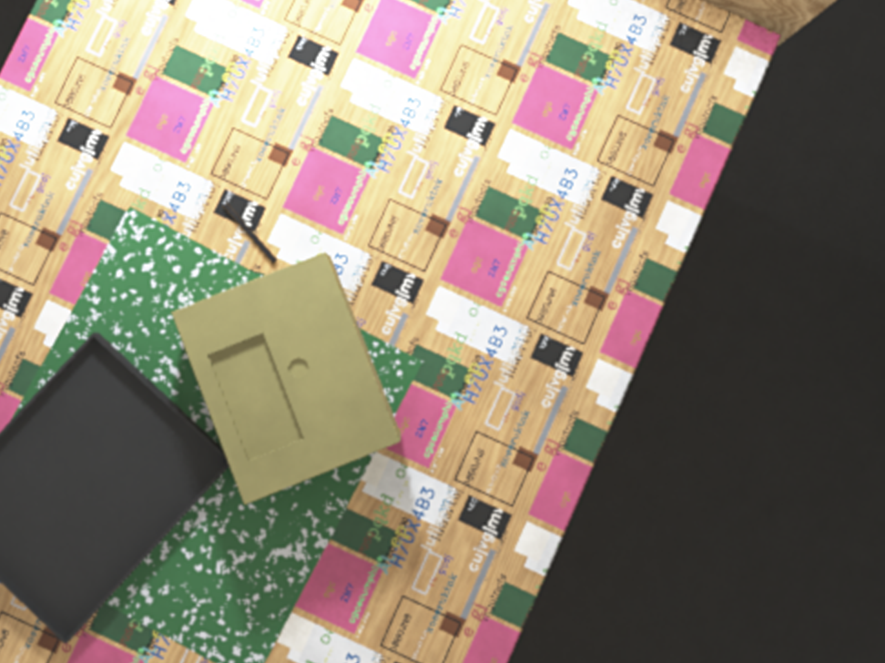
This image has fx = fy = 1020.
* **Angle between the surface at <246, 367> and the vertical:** 90°
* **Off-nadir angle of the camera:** 1°
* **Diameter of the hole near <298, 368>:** 0.02 m
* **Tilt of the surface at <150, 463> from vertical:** 90°
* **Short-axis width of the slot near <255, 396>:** 0.05 m
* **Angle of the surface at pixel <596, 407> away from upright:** 90°
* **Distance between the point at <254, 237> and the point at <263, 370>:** 0.14 m
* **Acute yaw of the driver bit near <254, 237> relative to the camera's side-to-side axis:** 48°
